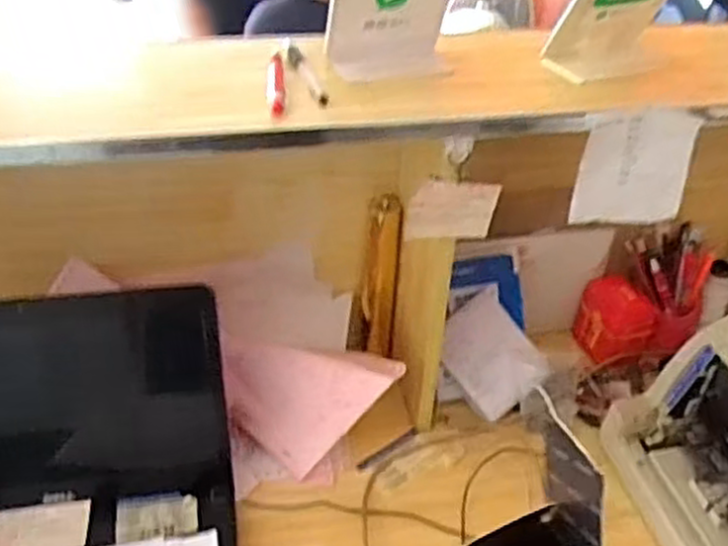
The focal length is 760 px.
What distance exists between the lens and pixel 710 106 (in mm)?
676

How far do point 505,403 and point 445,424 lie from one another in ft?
0.240

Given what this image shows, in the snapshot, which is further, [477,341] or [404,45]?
[477,341]

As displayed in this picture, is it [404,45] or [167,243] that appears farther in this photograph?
[167,243]

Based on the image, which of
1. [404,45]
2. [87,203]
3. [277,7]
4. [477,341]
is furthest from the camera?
[277,7]

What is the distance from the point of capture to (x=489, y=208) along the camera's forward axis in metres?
0.693

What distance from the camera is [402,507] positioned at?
30.44 inches

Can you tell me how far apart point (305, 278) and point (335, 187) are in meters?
0.118

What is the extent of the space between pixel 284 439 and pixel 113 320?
0.226 metres

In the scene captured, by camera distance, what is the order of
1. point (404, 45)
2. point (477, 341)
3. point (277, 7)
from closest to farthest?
point (404, 45), point (477, 341), point (277, 7)

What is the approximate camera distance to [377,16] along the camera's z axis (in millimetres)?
681

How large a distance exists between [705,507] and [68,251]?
706mm

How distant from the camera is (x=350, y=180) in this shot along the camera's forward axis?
836mm

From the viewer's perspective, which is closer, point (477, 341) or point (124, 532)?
point (124, 532)

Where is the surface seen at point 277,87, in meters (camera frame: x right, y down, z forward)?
(-0.072, -0.154, 0.629)

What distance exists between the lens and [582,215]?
0.699 meters

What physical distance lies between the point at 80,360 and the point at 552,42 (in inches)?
22.84

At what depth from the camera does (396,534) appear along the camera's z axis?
744mm

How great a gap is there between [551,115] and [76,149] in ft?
1.265

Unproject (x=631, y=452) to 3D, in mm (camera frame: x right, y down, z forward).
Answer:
(286, 192, 804)

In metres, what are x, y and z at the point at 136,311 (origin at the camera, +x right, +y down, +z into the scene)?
(-0.248, 0.042, 0.830)

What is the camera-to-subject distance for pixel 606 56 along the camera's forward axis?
2.475 feet

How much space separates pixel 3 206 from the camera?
2.526 ft
